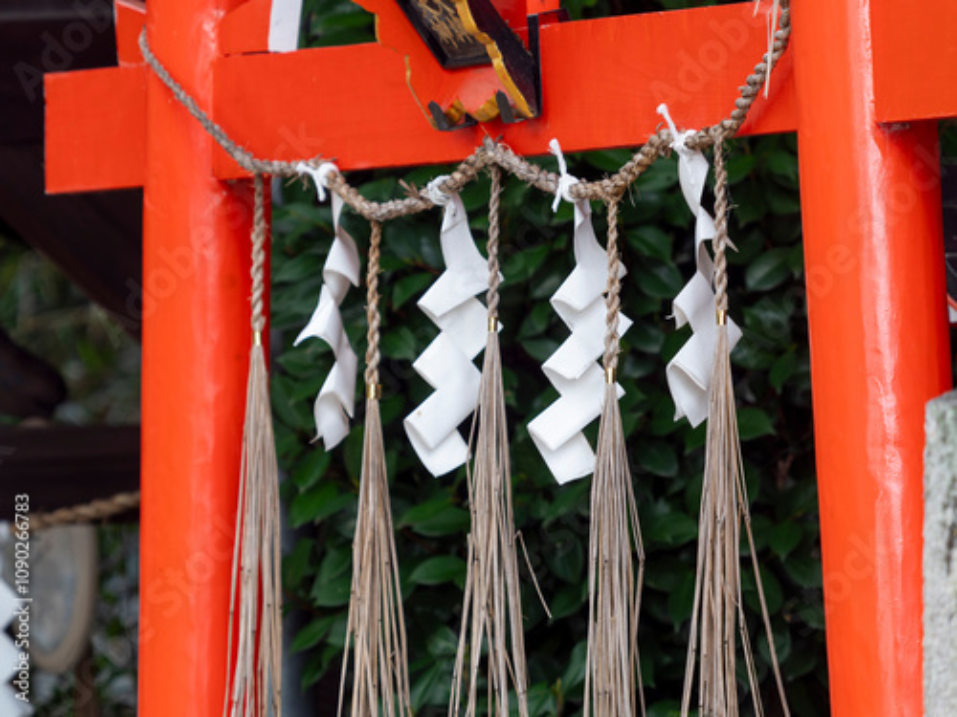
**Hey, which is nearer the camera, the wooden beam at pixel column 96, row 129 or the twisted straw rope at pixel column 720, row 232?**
twisted straw rope

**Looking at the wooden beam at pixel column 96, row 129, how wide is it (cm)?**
10.9

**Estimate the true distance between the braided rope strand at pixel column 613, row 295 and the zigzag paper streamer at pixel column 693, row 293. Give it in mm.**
71

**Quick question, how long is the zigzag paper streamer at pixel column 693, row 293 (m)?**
0.283

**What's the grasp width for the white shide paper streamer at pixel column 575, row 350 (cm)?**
6.5

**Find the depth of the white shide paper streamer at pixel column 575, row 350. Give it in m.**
1.542

